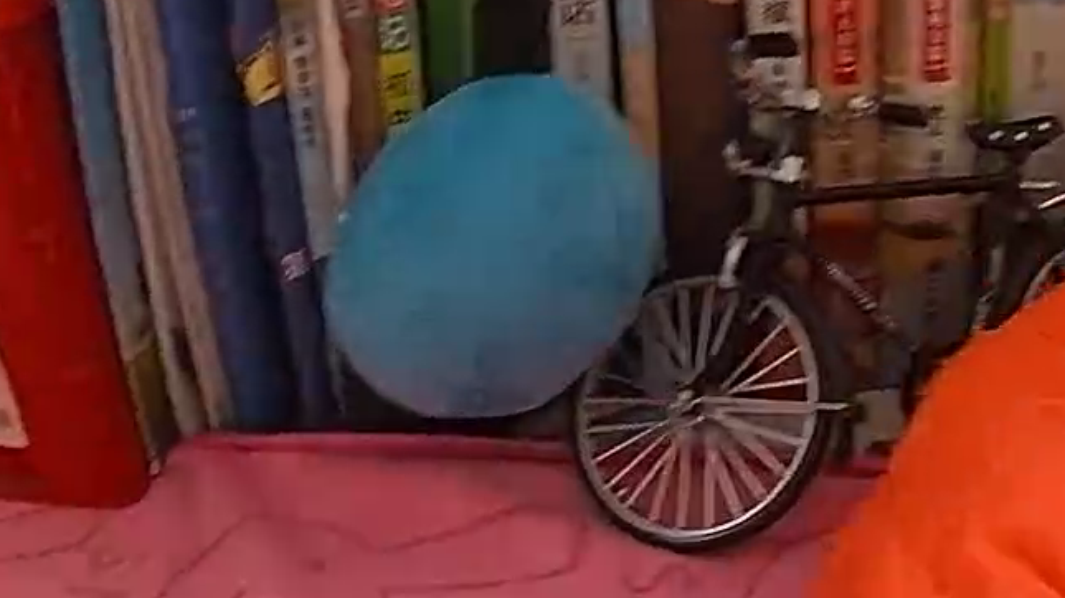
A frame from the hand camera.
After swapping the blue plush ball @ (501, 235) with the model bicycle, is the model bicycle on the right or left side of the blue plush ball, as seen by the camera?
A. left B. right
A
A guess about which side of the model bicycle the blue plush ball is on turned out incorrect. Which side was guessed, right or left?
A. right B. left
A
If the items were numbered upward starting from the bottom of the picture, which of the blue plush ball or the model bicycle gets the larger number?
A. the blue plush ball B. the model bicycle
A
